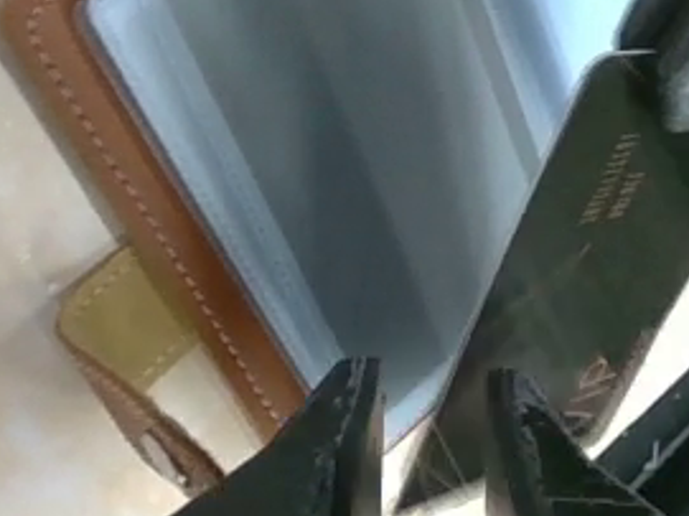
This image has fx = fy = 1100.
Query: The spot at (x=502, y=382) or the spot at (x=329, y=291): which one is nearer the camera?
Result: the spot at (x=502, y=382)
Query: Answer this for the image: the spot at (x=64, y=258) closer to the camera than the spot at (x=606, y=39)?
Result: yep
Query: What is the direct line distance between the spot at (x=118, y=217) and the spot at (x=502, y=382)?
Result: ~7.1cm
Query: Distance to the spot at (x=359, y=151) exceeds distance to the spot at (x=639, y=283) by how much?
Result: ~3.7cm
